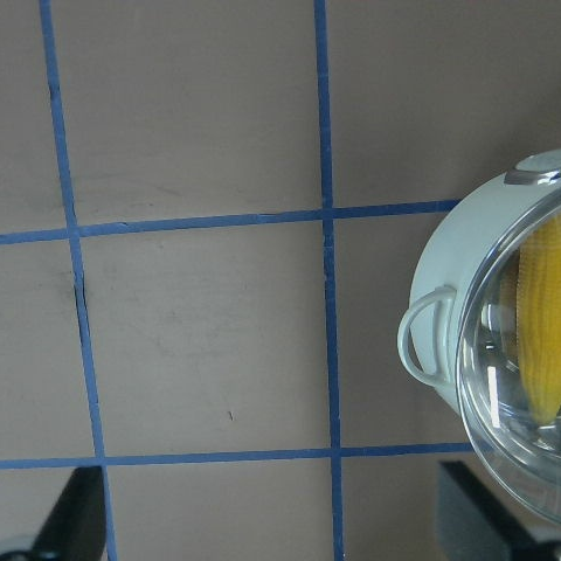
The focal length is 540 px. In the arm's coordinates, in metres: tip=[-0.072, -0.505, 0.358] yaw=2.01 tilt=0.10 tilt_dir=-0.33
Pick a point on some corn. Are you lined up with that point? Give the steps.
Corn: at (555, 262)
Where the gripper would land: (262, 276)
Error right in the picture: about 0.219 m
Error up in the picture: about 0.028 m
Picture right, in the arm's axes = (cos(yaw), sin(yaw)) = (cos(2.01), sin(2.01)) = (-0.425, 0.905)
Picture up, in the arm's axes = (-sin(yaw), cos(yaw)) = (-0.905, -0.425)
Move = error right * picture right + error up * picture up = 0.219 * (-0.425, 0.905) + 0.028 * (-0.905, -0.425) = (-0.118, 0.186) m
Target = tip + move = (-0.072, -0.505) + (-0.118, 0.186) = (-0.190, -0.319) m
Length of the move = sqrt((-0.118)^2 + 0.186^2) = 0.220 m
Lined up (within 0.02 m)? 0.220 >= 0.02, so no
